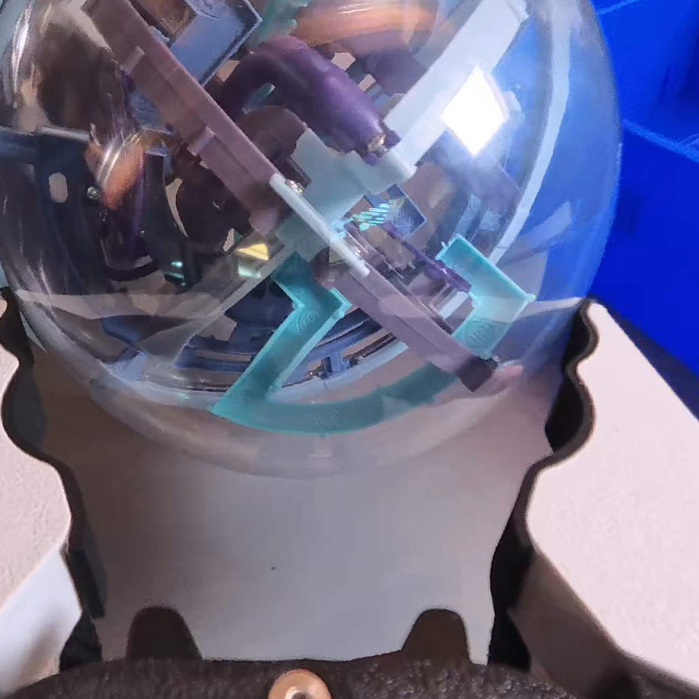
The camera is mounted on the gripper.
distance camera the spot at pixel [658, 474]
Answer in a sentence.
Answer: Seen from the camera, the spot at pixel [658, 474] lies at a depth of 83 mm.
Which is farther from the spot the photo was taken from, the spot at pixel [273, 326] or the spot at pixel [344, 533]? Answer in a sentence.
Answer: Ranking the spot at pixel [273, 326] and the spot at pixel [344, 533] by depth, the farther comes out as the spot at pixel [344, 533].
From where this photo was taken, how far away is the spot at pixel [649, 572]? Answer in a sentence.
Answer: The distance between the camera and the spot at pixel [649, 572] comes out to 70 mm.
How far is the spot at pixel [265, 579] from where the picture was taken? Answer in a sentence.
Answer: The camera is separated from the spot at pixel [265, 579] by 221 mm.
What's the z-distance of the spot at pixel [669, 308] from the camera? Answer in a sentence.
Answer: Looking through the camera, the spot at pixel [669, 308] is about 246 mm away.
Taking depth into account, what's the distance between the spot at pixel [658, 474] and the spot at pixel [649, 572]? Answer in a sentence.
Answer: The direct distance between the spot at pixel [658, 474] and the spot at pixel [649, 572] works out to 18 mm.
Quick one: depth of the spot at pixel [200, 348]? Answer in a sentence.
Answer: Along the camera's viewing axis, the spot at pixel [200, 348] is 105 mm out.
